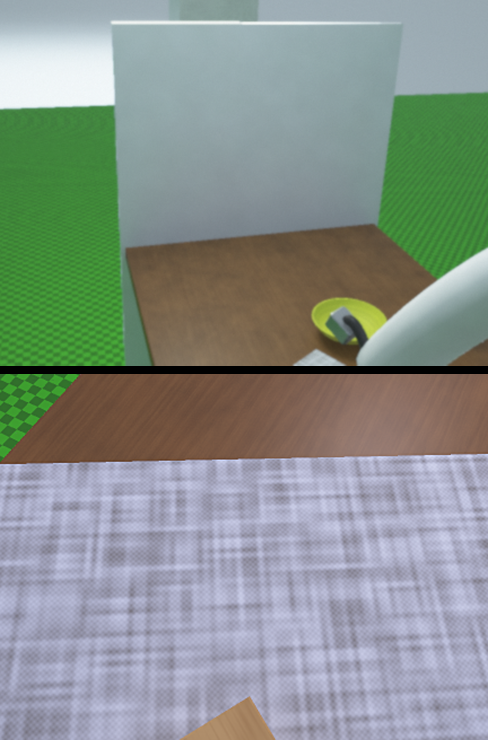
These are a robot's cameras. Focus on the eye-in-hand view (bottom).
What's the distance to pixel (163, 537) from the camera position? [cm] Format: JSON
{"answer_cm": 25.6}
What's the distance to pixel (147, 715) from the camera position? [cm] Format: JSON
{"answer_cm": 21.6}
What's the distance to pixel (98, 648) from the camera position? [cm] Format: JSON
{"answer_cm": 22.9}
What's the distance to pixel (362, 509) from the camera position? [cm] Format: JSON
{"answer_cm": 26.7}
What's the distance to pixel (186, 534) from the camera position? [cm] Format: JSON
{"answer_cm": 25.7}
What's the distance to pixel (200, 672) from the camera position? [cm] Format: JSON
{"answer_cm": 22.5}
Checking: how far is pixel (265, 551) from my camera right now? [cm] Format: JSON
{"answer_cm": 25.4}
Quick check: how far is pixel (186, 534) from pixel (147, 715)? [cm] Format: JSON
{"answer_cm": 9.4}
